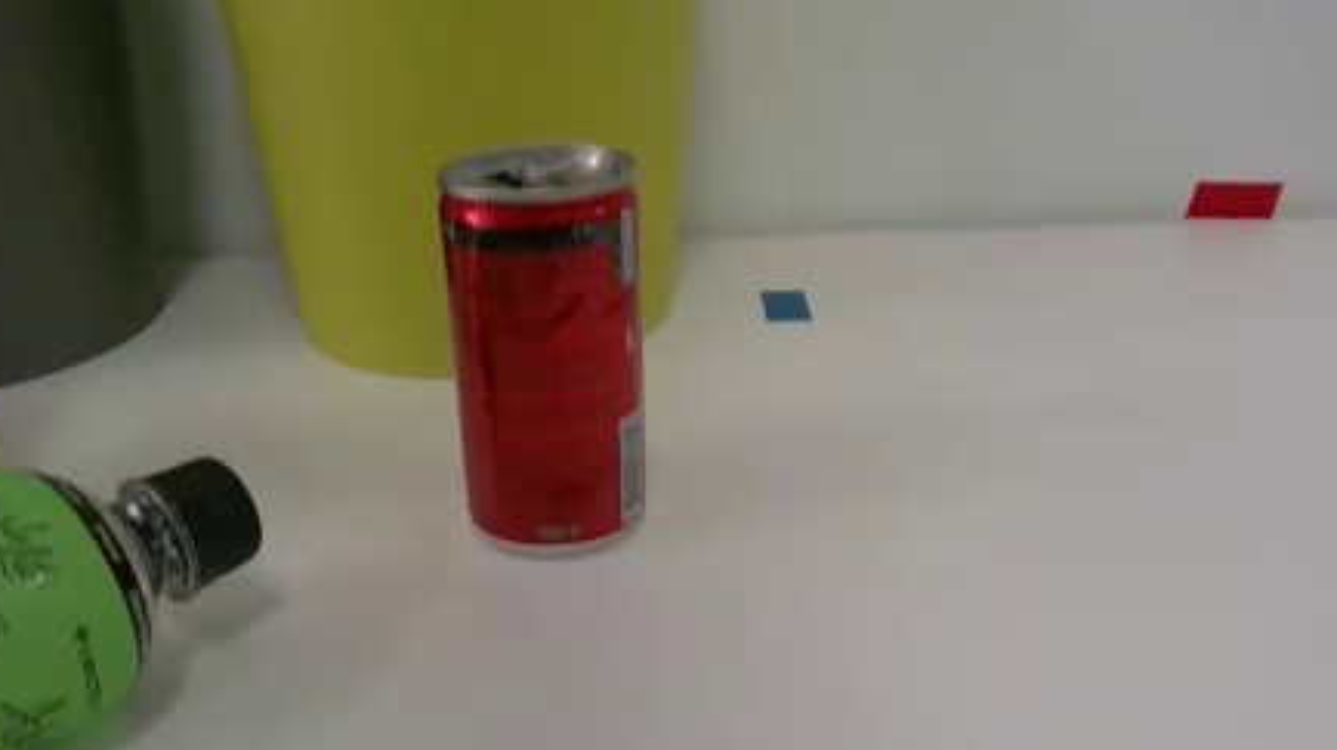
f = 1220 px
> Can u tell how long the can at [551, 347] is
[m] Roughly is fine. Tell me briefly.
Probably 0.11 m.
> What's the actual width across the can at [551, 347] in m? Roughly is fine. Answer in a sentence.
I'd put it at 0.05 m.
> How far back from the lens is the can at [551, 347] in m? Roughly is fine. Tell me briefly.
About 0.31 m from the camera.
